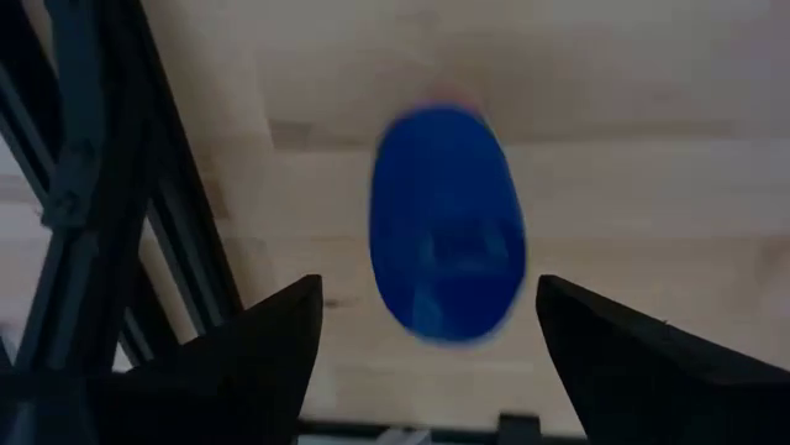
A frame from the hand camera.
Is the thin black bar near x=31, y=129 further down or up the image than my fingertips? up
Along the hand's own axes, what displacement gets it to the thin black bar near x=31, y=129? 17.4 centimetres to the left, 3.6 centimetres up, 8.4 centimetres forward
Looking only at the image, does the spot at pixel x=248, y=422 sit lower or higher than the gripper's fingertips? lower
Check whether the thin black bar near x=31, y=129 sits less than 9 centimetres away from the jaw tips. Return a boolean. false
